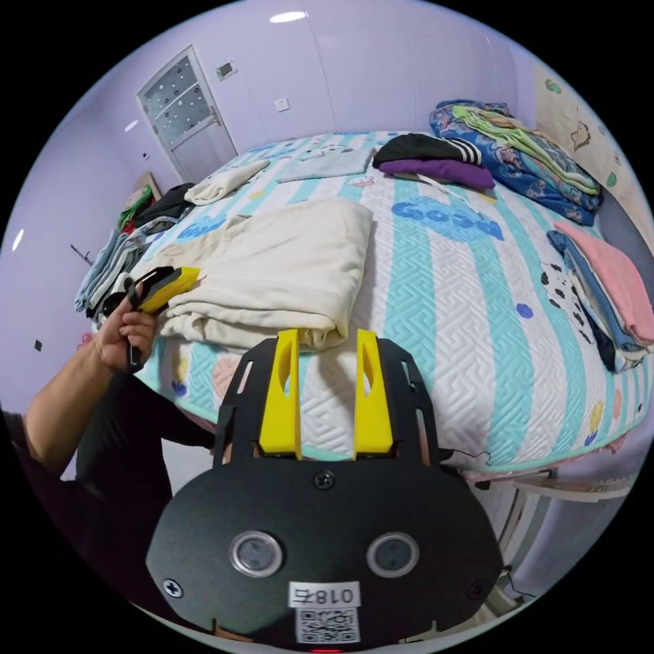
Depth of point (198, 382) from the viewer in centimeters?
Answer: 25.4 centimetres
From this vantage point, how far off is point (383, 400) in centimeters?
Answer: 7.5 centimetres
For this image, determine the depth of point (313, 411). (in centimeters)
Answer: 20.4 centimetres
